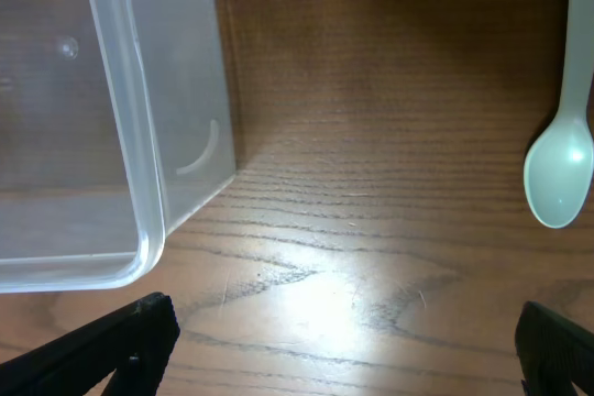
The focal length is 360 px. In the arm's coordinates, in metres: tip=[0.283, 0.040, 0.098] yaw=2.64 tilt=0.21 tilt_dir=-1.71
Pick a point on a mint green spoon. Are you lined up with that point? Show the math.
Mint green spoon: pixel (561, 175)
Spot straight below the gripper: (356, 212)
Offset right in the image ≈ 0.104 m
Offset up in the image ≈ 0.025 m
Image right, in the arm's axes = (cos(yaw), sin(yaw)) = (cos(2.64), sin(2.64)) = (-0.877, 0.481)
Image up, in the arm's axes = (-sin(yaw), cos(yaw)) = (-0.481, -0.877)
Move = offset right * image right + offset up * image up = 0.104 * (-0.877, 0.481) + 0.025 * (-0.481, -0.877) = (-0.103, 0.028) m
Target = tip + move = (0.283, 0.040) + (-0.103, 0.028) = (0.180, 0.068) m
Length of the move = sqrt((-0.103)^2 + 0.028^2) = 0.107 m
Lined up (within 0.02 m)? 0.107 >= 0.02, so no
